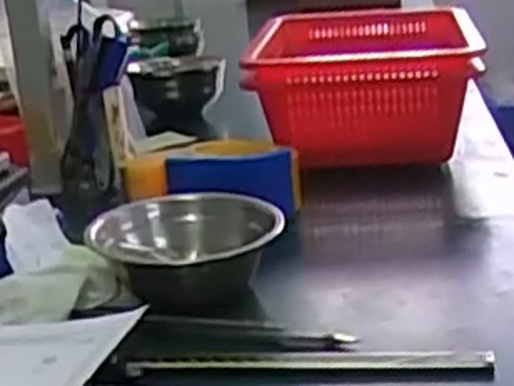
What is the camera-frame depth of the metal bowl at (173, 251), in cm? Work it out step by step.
Edge pixels: (83, 238), (286, 225)
Real size parallel to the image plane ≈ 14.1 cm
Size in the image = √((286 - 83)² + (238 - 225)²) = 203 px
Focal length ≈ 940 px
Distance = focal length · real size / size in the image = 940 · 14.1 / 203 = 65.3 cm
